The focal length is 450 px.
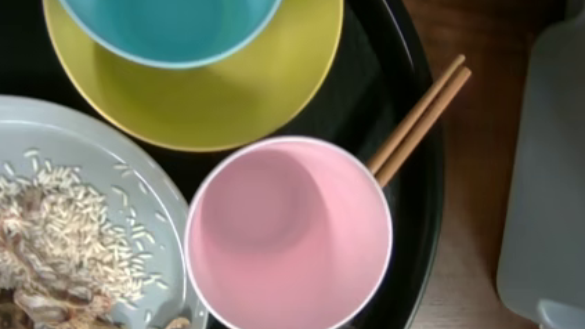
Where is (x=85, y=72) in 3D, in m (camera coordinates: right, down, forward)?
(-0.085, -0.038, 0.182)

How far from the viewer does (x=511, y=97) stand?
11.12 inches

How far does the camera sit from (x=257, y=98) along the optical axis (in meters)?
0.221

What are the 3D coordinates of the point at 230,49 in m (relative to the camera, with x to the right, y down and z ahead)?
(-0.021, -0.038, 0.149)

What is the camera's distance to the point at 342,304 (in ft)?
0.579

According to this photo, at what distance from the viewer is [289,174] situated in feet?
0.774

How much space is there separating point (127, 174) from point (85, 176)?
21 millimetres

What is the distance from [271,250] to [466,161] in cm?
13.4

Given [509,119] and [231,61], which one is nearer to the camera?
[231,61]

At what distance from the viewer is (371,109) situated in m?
0.258

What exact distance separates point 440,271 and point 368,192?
0.132 metres

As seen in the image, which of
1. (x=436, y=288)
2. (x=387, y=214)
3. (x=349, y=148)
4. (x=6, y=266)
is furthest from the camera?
(x=436, y=288)

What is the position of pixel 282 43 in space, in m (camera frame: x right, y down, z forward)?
(-0.005, -0.059, 0.224)

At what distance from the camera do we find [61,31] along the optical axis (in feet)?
0.575

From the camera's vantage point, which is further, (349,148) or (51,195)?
(349,148)

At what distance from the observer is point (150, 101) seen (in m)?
0.208

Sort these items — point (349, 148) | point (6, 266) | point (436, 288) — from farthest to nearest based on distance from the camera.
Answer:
point (436, 288) > point (349, 148) > point (6, 266)

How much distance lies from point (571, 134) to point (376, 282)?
0.149 m

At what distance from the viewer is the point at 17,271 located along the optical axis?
20.2cm

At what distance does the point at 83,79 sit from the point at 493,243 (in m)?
0.252

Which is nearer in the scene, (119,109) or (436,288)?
(119,109)

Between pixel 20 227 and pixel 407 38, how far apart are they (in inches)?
8.55

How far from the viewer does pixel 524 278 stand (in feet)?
0.874
